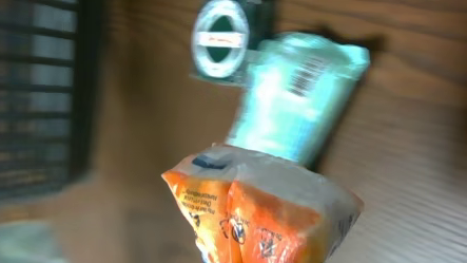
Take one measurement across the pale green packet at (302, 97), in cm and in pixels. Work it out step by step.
Real span ≈ 6.1 cm
Edges: (249, 81), (342, 110)
Span in pixels = sqrt((342 - 249)^2 + (110 - 81)^2) = 97 px
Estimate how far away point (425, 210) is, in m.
0.173
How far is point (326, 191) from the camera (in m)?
0.083
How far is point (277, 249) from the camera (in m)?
0.073
